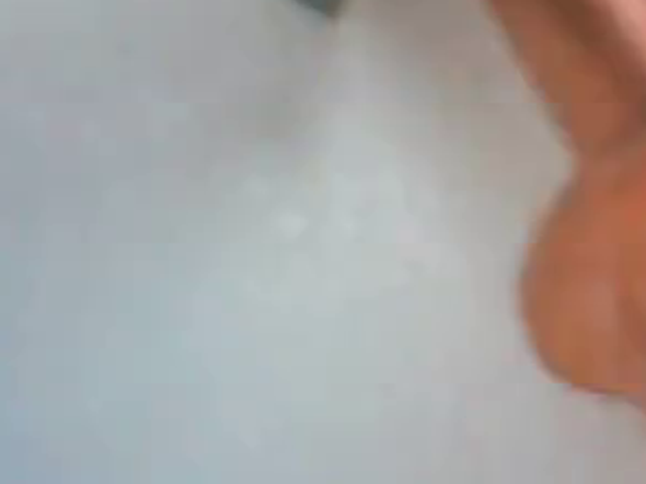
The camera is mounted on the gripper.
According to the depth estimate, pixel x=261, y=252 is 150 mm from the camera.
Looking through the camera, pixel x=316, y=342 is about 158 mm away.
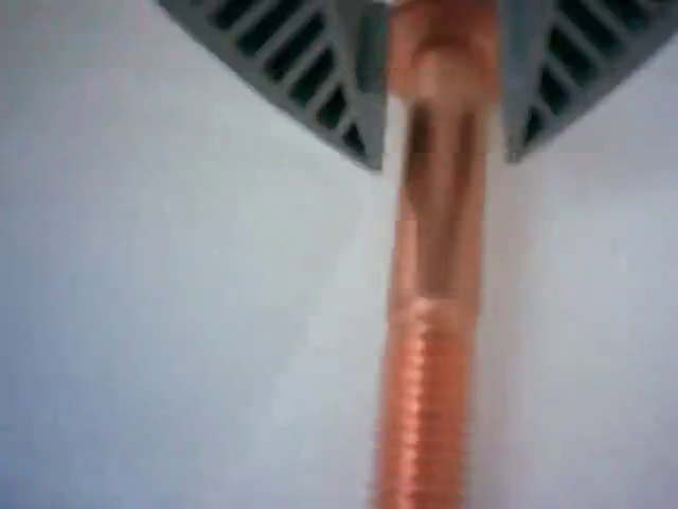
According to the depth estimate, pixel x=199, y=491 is 174 mm from the camera.
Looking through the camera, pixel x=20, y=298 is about 138 mm away.
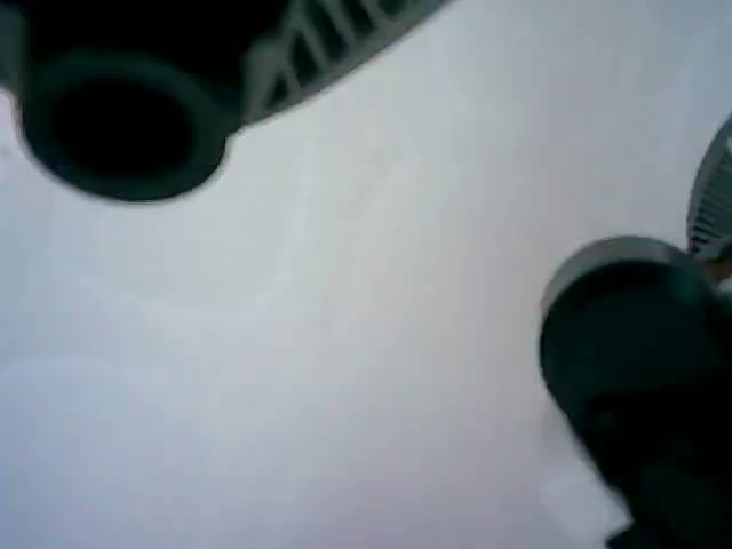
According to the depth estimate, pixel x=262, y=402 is 272 mm from the camera.
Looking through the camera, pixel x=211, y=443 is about 272 mm away.
